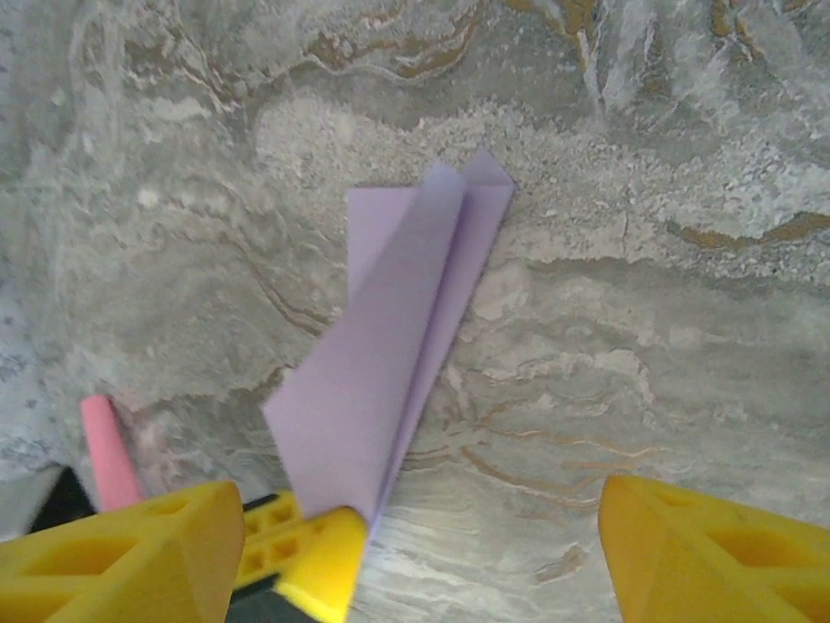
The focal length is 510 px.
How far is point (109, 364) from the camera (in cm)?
44.3
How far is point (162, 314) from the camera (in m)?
0.35
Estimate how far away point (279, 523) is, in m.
0.21
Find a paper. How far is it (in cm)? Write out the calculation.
Pixel: (341, 418)
Endpoints: (303, 512), (442, 165)
Apparent size = √((442 - 303)² + (512 - 165)²) = 374 px
Physical size ≈ 14.3 cm
Distance = focal length · physical size / apparent size = 510 · 14.3 / 374 = 19.5 cm
